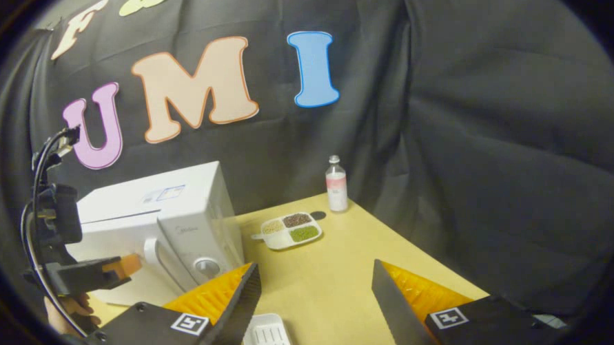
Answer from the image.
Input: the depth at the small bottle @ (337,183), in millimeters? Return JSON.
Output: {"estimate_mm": 614}
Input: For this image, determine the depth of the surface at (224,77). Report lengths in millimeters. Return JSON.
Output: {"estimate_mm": 547}
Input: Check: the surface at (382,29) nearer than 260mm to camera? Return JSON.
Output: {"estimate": false}
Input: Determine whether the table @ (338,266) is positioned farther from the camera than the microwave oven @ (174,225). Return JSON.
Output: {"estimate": true}
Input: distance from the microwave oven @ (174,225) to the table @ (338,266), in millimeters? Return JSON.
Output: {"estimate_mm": 338}
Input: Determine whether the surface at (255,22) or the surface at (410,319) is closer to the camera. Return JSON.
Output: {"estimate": "surface at (410,319)"}
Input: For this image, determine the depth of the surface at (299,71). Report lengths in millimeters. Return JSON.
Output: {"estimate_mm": 614}
